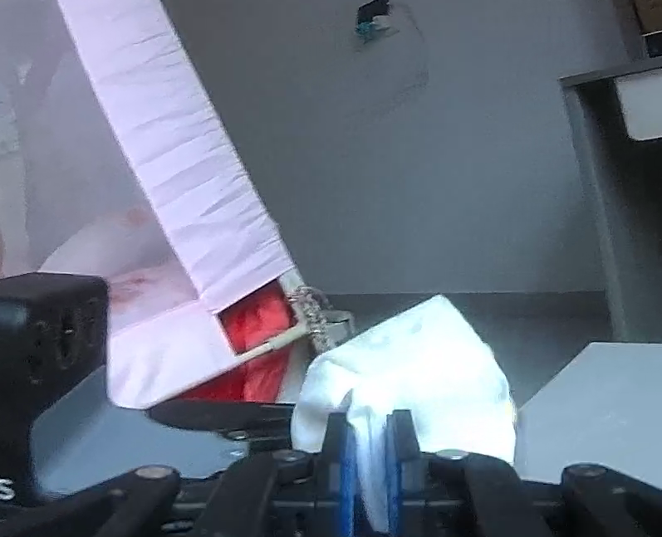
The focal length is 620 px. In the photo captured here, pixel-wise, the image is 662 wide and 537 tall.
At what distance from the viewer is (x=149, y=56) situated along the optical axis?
2.372 ft

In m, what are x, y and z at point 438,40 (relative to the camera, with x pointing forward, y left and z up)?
(1.912, -0.344, 0.749)

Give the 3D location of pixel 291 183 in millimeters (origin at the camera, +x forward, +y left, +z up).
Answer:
(2749, 176, 377)

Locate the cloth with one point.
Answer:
[404, 379]

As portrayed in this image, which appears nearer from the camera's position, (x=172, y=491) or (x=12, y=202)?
(x=172, y=491)

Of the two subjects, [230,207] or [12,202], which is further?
[230,207]

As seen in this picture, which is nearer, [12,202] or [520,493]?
[520,493]

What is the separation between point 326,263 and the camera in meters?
2.76

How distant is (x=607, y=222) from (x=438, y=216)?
41.87 inches

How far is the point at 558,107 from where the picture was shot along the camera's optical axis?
1.68m

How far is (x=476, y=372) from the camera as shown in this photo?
15.2 cm

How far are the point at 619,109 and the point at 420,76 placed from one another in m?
0.96

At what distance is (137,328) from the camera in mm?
646

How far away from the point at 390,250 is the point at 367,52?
2.532ft

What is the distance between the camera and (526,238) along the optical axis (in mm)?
1929

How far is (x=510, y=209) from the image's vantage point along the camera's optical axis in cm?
193.8

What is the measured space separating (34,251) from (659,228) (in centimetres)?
128.2

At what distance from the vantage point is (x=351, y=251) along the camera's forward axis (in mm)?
2611
